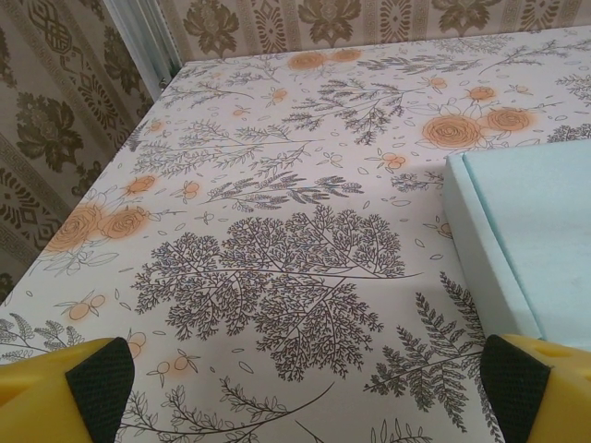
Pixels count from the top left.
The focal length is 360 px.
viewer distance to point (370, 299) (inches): 7.2
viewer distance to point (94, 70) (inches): 14.6
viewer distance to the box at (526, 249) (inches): 5.5
